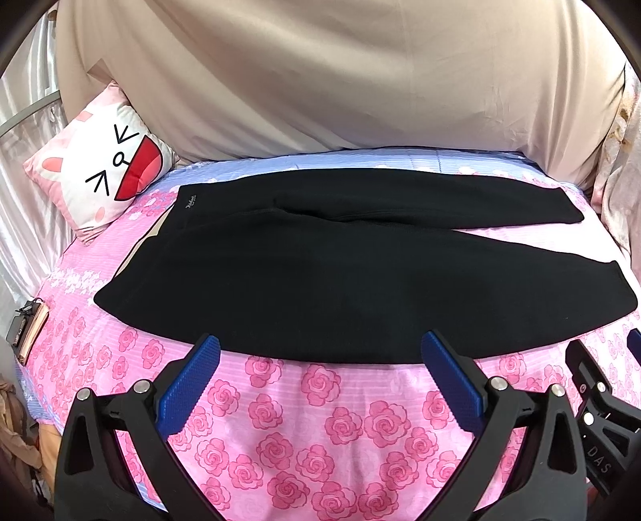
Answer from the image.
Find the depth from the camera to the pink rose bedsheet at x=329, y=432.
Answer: 6.3 inches from the camera.
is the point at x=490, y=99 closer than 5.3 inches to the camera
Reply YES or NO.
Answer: NO
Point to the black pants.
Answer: x=256, y=276
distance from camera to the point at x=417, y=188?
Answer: The point at x=417, y=188 sits about 13.7 inches away.
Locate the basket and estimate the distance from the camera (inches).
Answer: The camera can't see the basket from here.
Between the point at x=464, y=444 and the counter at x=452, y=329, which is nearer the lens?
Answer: I can't see the counter here.
